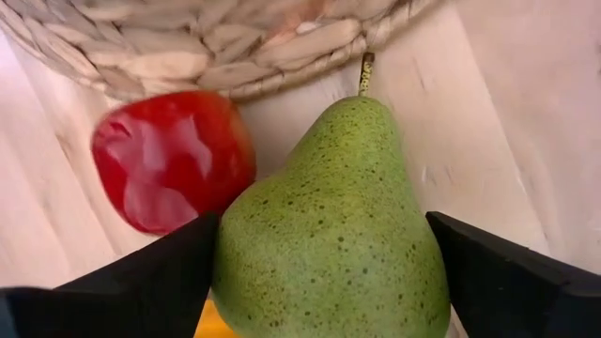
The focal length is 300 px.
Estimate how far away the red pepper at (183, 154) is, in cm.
11.8
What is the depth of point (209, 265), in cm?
9.2
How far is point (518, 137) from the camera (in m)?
0.118
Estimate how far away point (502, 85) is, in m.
0.116
